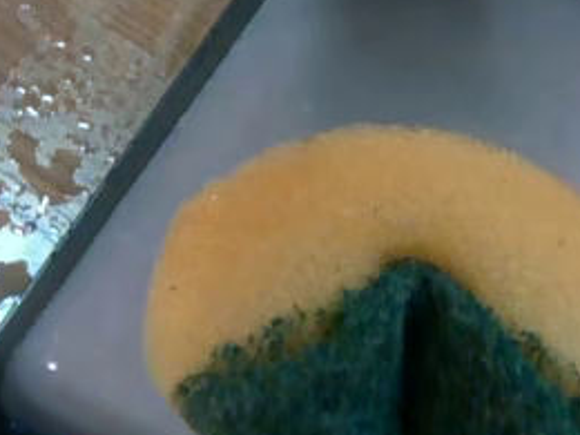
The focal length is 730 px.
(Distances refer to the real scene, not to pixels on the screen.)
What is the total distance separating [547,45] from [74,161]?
18.3cm

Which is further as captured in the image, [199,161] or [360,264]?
[199,161]

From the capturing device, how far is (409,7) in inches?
10.48

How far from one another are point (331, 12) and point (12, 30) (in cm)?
11.0

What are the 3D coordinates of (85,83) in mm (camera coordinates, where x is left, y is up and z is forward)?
(70, 47, 261)

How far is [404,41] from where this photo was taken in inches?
10.56

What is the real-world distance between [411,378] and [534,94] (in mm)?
233

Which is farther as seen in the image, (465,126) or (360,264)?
(465,126)

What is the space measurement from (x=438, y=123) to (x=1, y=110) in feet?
0.51

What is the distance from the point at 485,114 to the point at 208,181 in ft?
0.36

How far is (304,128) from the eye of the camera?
27.0cm

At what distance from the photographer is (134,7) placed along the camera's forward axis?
25.9cm

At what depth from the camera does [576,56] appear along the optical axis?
276mm

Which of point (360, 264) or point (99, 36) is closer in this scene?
point (360, 264)

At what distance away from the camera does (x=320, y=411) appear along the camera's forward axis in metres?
0.07

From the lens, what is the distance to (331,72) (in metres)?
0.27

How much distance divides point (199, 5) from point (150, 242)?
8.7cm

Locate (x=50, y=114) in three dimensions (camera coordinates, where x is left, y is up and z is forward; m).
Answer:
(0.082, 0.036, 0.262)

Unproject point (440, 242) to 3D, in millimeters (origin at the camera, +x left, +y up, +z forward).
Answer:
(-15, -2, 71)

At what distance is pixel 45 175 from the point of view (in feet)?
0.87

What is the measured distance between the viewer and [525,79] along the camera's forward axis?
0.28m
